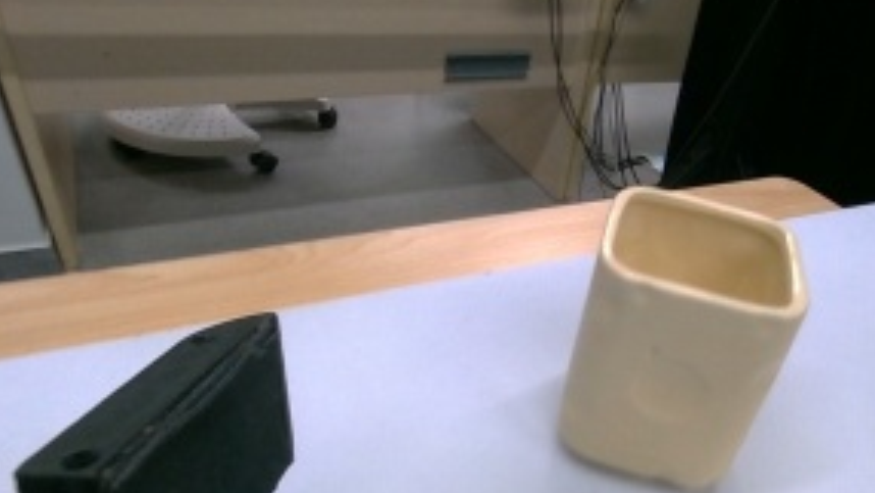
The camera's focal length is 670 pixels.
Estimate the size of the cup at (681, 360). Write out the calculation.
Real span ≈ 12.8 cm
Edge pixels: (649, 480), (722, 207)
Apparent span = sqrt((722 - 649)^2 + (480 - 207)^2) = 283 px
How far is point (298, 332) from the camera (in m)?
0.359
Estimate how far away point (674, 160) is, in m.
1.558
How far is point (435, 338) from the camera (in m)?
0.371
